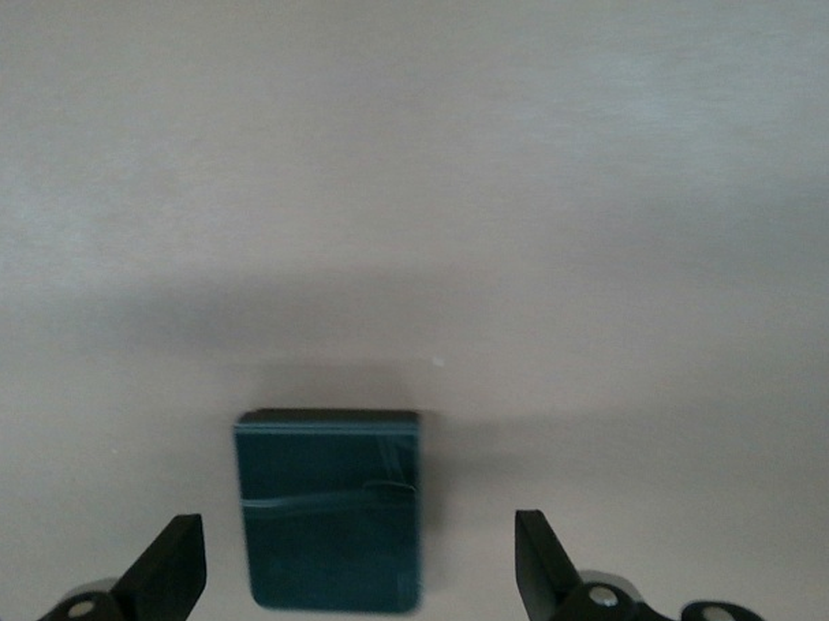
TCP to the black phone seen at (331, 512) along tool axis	37 millimetres
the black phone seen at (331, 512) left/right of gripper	left
